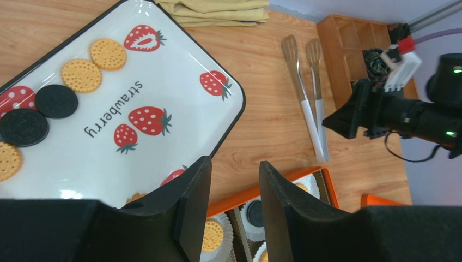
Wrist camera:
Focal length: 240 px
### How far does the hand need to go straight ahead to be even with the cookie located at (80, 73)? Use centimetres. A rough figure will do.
About 19 centimetres

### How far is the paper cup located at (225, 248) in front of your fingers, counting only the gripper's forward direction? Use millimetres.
About 20 millimetres

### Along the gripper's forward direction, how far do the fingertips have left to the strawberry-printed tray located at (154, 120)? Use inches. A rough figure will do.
About 7 inches

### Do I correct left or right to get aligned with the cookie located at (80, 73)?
Left

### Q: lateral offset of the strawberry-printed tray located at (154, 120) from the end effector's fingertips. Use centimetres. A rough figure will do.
13 centimetres left

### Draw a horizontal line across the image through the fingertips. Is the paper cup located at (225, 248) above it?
No

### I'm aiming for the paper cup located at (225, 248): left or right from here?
Left

